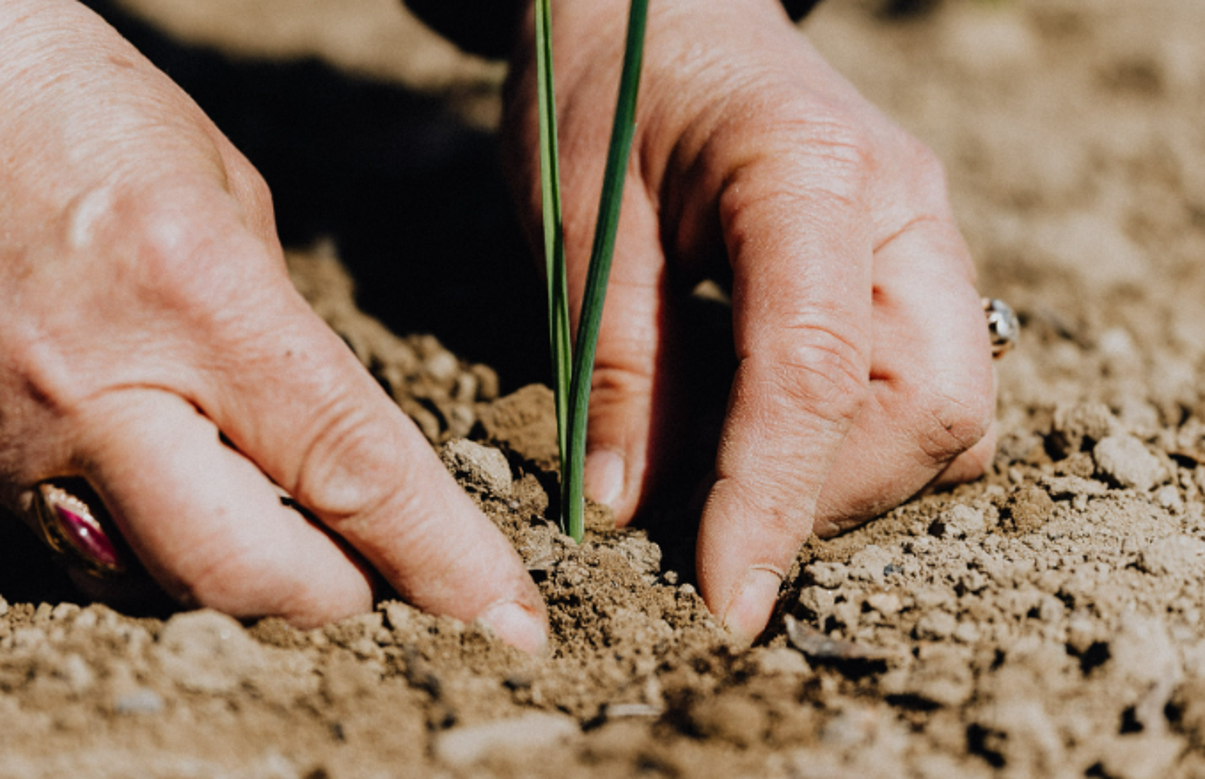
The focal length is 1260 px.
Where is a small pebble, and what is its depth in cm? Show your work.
Position in the image: (504, 737)
Edge pixels: (435, 749), (575, 724)
Span in pixels = √((575 − 435)² + (749 − 724)²) = 142 px
Physical span ≈ 2.1 cm
Depth = focal length × physical span / span in pixels = 1260 × 2.1 / 142 = 18.6 cm
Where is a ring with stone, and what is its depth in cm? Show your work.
Position in the image: (78, 529)
Edge pixels: (39, 485), (119, 575)
Span in pixels = √((119 − 39)² + (575 − 485)²) = 120 px
Physical span ≈ 2.0 cm
Depth = focal length × physical span / span in pixels = 1260 × 2.0 / 120 = 21.0 cm
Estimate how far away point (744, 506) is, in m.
0.231
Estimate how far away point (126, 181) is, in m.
0.205
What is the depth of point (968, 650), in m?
0.204
